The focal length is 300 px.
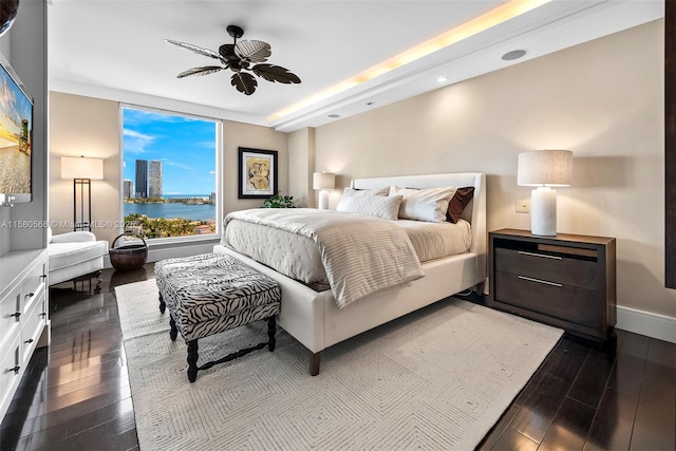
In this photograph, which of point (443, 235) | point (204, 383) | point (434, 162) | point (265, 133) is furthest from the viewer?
point (265, 133)

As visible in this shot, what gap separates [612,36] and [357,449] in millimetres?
3496

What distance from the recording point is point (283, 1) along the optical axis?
2424mm

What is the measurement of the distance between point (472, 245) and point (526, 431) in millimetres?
1994

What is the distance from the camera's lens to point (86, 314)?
2705 mm

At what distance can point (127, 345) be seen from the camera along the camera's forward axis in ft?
7.10

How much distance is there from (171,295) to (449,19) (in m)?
3.16

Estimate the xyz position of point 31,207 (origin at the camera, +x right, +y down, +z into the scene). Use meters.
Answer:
(-2.18, -0.13, 2.12)

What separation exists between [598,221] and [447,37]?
217 cm

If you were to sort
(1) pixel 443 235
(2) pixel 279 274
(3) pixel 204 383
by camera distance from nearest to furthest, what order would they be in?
(3) pixel 204 383, (2) pixel 279 274, (1) pixel 443 235

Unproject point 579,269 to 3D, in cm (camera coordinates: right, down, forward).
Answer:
(185, 34, 228)

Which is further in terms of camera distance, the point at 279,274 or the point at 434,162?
the point at 434,162

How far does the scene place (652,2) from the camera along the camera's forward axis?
204 centimetres

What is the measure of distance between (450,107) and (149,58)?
11.5ft

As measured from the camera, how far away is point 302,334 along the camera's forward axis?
1.88 meters

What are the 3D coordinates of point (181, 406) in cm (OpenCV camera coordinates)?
(-82, 95, 156)

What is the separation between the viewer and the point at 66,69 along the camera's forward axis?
3568mm

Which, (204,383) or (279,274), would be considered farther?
(279,274)

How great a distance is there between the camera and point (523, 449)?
4.32 ft

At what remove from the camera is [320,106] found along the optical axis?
15.0 ft

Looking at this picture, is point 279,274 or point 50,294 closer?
point 279,274

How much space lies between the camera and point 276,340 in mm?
2256

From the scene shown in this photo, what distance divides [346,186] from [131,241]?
3.41 meters
